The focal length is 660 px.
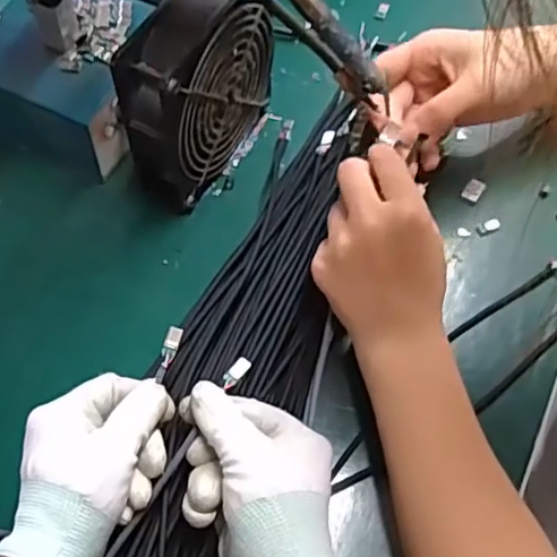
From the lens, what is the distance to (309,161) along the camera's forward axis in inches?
18.69

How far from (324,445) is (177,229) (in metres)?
0.208

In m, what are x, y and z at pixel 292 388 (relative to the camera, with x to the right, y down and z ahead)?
(0.009, 0.069, 0.407)

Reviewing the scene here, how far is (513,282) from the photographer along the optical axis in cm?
46.7

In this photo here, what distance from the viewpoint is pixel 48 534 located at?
0.291m

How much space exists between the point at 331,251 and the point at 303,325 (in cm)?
6.1

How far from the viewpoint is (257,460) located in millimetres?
318

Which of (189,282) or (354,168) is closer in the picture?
(354,168)

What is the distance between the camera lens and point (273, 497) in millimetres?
304

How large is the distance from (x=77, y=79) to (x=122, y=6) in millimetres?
78

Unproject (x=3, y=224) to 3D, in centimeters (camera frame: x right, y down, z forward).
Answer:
(-20.1, -3.9, 47.8)

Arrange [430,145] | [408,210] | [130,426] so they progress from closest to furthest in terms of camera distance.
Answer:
[130,426] → [408,210] → [430,145]

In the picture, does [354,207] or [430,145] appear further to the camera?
[430,145]

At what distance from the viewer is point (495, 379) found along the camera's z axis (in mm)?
428

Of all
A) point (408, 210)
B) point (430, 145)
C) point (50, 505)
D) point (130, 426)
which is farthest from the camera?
point (430, 145)

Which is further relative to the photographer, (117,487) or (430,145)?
(430,145)

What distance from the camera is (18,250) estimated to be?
467mm

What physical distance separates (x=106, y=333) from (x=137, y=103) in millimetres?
150

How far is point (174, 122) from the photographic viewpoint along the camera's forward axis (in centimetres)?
41.4

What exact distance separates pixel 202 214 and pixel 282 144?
3.12 inches

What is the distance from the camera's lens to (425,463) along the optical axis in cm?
34.7

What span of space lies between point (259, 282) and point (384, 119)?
0.128 meters

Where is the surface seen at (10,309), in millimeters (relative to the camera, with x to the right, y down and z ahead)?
(-187, 21, 447)
